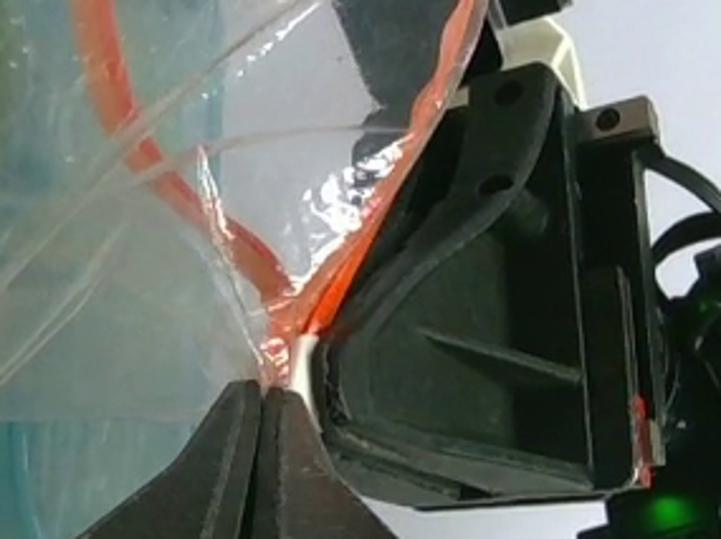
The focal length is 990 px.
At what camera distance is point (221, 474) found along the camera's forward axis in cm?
10.4

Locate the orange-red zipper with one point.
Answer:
(155, 165)

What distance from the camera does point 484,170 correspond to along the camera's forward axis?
21.8 centimetres

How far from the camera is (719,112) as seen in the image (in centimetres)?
82.0

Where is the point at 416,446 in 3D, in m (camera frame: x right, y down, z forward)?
(0.010, 0.032, 0.178)

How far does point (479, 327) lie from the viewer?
0.21 meters

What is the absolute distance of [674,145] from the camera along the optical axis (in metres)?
0.82

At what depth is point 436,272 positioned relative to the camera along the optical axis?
197 millimetres

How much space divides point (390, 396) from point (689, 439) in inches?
6.76

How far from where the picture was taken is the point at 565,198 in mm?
230

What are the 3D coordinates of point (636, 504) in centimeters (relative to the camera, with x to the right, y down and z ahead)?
(8.8, 7.6, 32.1)

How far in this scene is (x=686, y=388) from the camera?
0.31 metres
